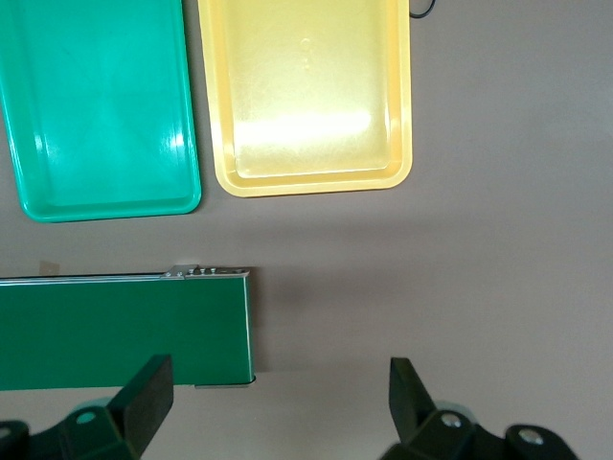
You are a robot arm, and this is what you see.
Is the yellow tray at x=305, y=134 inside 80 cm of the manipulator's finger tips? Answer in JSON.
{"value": true}
